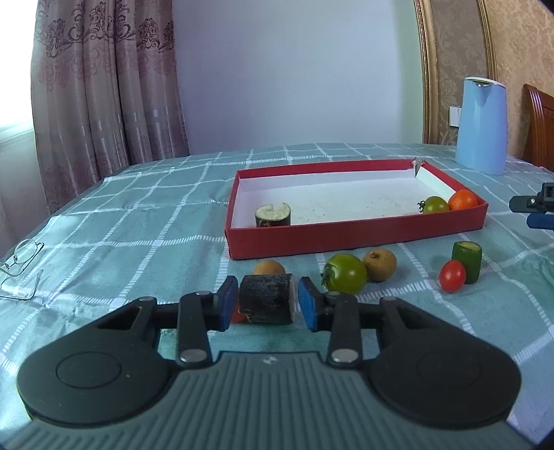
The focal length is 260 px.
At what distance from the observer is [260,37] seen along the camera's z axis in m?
1.021

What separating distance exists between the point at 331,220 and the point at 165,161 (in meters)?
0.576

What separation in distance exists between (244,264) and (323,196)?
0.176 meters

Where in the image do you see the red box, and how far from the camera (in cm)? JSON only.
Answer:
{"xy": [346, 239], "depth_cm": 23.5}

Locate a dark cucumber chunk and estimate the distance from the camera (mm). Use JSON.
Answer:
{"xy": [266, 298], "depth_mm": 157}

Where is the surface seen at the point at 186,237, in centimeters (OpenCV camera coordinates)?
(-9.7, 2.0, 28.8)

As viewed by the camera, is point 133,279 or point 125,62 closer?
point 133,279

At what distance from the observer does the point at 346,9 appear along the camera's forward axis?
0.863 m

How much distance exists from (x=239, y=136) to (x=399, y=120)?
806mm

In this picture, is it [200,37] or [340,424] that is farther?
[200,37]

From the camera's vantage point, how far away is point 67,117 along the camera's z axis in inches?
26.23

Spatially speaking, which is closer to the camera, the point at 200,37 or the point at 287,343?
the point at 287,343

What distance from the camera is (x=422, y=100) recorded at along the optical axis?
956mm

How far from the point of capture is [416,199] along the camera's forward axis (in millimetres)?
334

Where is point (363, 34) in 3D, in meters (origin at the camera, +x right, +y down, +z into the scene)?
(0.430, -0.857, 0.903)

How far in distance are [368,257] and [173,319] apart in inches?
6.30

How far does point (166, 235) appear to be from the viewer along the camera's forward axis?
295 mm

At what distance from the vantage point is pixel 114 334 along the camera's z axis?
6.2 cm

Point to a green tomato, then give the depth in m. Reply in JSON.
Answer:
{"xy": [345, 273], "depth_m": 0.178}

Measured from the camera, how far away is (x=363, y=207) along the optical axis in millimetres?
324
